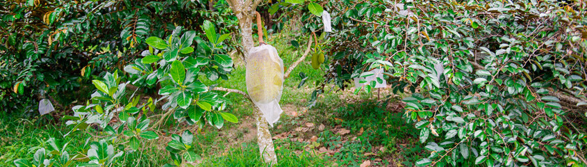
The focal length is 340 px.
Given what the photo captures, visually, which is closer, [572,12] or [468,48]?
[572,12]

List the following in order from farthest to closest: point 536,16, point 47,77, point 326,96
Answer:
point 326,96
point 47,77
point 536,16

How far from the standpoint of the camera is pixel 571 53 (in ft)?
4.85

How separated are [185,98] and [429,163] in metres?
1.33

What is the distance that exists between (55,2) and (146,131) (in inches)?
74.0

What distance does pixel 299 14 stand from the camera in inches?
106

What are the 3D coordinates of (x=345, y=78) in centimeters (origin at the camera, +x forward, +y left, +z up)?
(245, -38, 3)

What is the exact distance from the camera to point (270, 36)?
601cm

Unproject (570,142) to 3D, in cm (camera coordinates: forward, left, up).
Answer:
(169, -138, -30)

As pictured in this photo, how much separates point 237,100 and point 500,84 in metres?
2.75

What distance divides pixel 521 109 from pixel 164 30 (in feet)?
7.87

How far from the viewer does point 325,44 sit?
277 centimetres

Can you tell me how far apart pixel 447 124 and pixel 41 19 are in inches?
122

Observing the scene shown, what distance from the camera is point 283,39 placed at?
505 cm

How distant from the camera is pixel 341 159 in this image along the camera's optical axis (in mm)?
2523

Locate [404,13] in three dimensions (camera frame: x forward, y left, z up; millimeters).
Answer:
(1969, -646, 406)

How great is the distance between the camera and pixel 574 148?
161cm

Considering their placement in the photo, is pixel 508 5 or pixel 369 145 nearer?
pixel 508 5

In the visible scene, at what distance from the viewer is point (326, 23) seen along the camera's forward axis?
192cm

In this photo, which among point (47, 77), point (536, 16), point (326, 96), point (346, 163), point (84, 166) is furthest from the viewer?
point (326, 96)

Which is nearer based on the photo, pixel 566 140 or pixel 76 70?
pixel 566 140

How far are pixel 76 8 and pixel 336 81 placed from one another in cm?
202

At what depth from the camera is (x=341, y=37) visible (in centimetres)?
260
